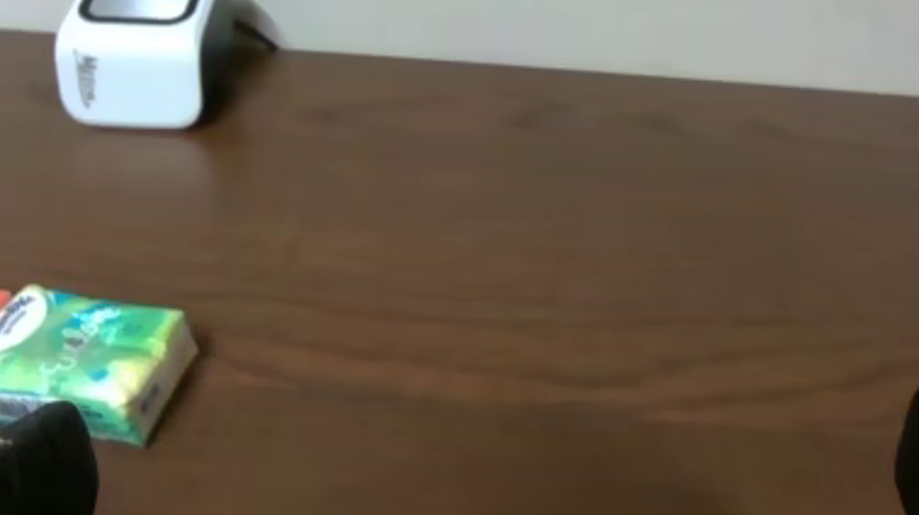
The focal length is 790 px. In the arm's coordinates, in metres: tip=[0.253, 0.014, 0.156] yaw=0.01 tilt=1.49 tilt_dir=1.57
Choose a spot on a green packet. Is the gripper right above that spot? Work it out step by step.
Green packet: pixel (91, 353)
Going straight down, the gripper lands: below the image
Error right in the image: about -0.138 m
Error up in the image: about 0.153 m
Image right, in the arm's axes = (cos(yaw), sin(yaw)) = (cos(0.01), sin(0.01)) = (1.000, 0.010)
Image up, in the arm's axes = (-sin(yaw), cos(yaw)) = (-0.010, 1.000)
Move = error right * image right + error up * image up = -0.138 * (1.000, 0.010) + 0.153 * (-0.010, 1.000) = (-0.140, 0.152) m
New position = tip + move = (0.253, 0.014) + (-0.140, 0.152) = (0.113, 0.166) m
Distance to move = sqrt((-0.140)^2 + 0.152^2) = 0.207 m
Lined up (within 0.02 m)? 0.207 >= 0.02, so no
